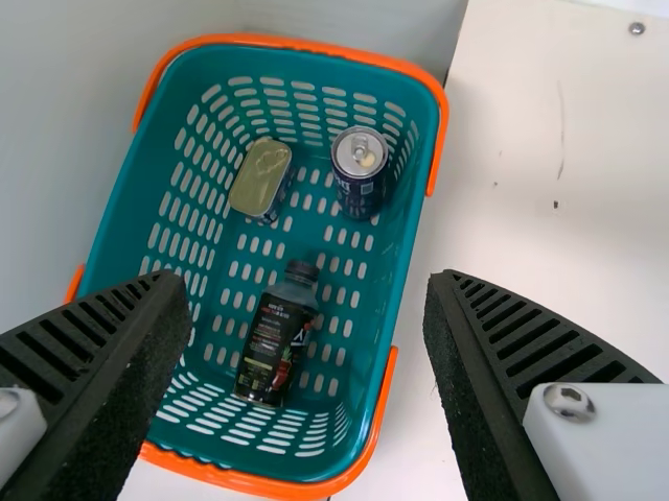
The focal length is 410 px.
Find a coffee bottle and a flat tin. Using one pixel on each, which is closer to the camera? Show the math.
Coffee bottle: at (276, 339), depth ≈ 44.1 cm
Flat tin: at (261, 180), depth ≈ 50.3 cm
Comparison: 44.1 < 50.3
Closer: coffee bottle
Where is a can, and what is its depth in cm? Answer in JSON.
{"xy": [360, 173], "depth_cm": 38.5}
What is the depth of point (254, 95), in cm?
45.8
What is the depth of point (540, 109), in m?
0.399
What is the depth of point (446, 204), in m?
0.388
